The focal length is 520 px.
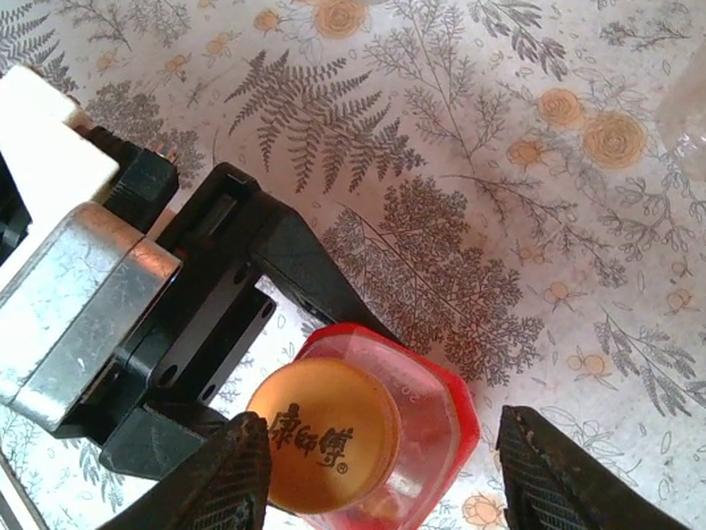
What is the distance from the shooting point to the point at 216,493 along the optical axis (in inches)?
2.71

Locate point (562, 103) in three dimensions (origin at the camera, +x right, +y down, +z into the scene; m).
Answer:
(0.138, -0.106, 0.333)

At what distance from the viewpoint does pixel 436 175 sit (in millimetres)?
339

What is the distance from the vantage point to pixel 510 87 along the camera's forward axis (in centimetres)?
34.2

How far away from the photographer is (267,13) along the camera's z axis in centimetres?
39.6

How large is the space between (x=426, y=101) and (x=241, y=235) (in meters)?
0.23

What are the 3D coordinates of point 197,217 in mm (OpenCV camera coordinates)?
(-51, -16, 170)

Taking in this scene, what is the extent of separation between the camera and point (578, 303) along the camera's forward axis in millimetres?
304

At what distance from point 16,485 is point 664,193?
0.46 meters

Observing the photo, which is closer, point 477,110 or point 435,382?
point 435,382

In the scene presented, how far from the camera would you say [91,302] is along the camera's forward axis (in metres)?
0.10

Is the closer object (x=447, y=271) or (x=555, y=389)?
(x=555, y=389)

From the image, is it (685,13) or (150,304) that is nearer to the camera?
(150,304)

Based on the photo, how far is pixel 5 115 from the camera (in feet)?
0.35

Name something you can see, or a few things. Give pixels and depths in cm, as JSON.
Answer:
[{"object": "orange cap", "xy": [324, 436], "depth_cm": 9.9}]

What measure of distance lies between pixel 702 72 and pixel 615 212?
0.09 metres

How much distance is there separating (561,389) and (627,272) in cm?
8.1

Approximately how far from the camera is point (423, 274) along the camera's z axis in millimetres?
327
